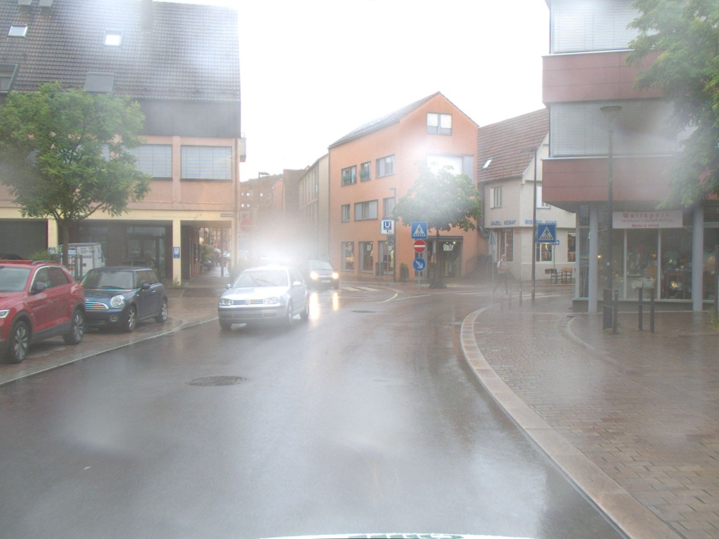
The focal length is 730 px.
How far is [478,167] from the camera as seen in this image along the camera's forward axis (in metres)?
54.9

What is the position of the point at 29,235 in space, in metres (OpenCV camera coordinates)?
(-16.70, -1.66, 36.90)

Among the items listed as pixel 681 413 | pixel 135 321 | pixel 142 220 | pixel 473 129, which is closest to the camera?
pixel 681 413

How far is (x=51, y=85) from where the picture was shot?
19.5 metres

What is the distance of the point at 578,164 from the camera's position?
21.7 metres

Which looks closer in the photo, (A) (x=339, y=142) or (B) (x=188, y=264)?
(B) (x=188, y=264)

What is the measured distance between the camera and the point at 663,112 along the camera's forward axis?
21.2 metres

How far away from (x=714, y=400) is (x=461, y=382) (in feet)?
10.4

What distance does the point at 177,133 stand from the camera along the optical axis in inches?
1339

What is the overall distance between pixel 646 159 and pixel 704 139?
6071 millimetres

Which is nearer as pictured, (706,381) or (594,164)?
(706,381)

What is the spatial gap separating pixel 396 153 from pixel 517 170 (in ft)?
27.1

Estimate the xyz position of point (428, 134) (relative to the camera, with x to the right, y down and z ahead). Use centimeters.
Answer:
(476, -890, 4988)

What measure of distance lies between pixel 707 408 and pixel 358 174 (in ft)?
162

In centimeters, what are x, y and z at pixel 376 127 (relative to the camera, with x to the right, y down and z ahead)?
(126, -991, 5309)

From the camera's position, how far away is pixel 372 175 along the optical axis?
53.6 metres

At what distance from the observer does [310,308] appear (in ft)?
66.7

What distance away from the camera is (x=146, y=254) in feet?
133

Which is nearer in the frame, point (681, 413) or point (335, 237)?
point (681, 413)

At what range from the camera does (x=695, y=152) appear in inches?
589

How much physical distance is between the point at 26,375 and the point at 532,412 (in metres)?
7.33

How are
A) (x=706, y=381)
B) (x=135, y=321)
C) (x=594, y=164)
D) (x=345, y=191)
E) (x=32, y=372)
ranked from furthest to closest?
(x=345, y=191)
(x=594, y=164)
(x=135, y=321)
(x=32, y=372)
(x=706, y=381)

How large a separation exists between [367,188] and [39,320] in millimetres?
43258
